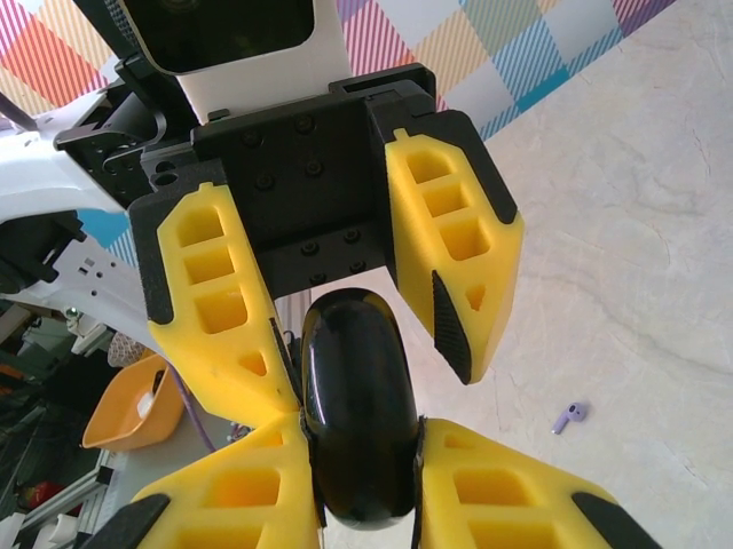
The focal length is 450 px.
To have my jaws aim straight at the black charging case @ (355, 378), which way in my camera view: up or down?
up
